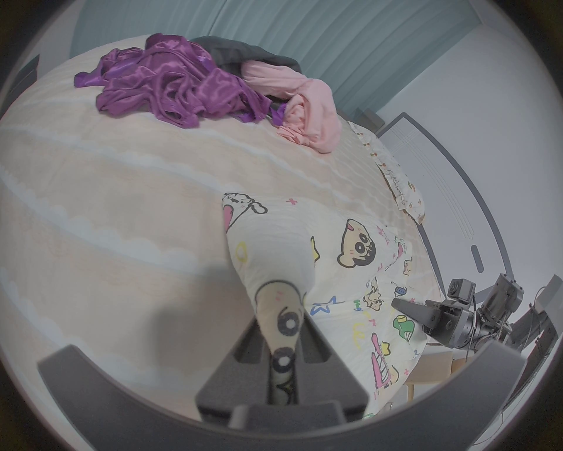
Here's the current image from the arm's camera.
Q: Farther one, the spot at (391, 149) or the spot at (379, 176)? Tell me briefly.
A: The spot at (391, 149) sits farther back.
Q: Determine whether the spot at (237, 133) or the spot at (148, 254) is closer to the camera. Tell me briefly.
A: I'd say the spot at (148, 254).
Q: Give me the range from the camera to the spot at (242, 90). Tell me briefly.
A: 171 mm, roughly.
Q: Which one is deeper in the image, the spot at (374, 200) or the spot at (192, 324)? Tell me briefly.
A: My answer is the spot at (374, 200).
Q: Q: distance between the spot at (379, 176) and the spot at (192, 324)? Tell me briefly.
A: Roughly 788 mm in a straight line.
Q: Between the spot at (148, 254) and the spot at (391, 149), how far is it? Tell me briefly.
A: About 1475 mm apart.
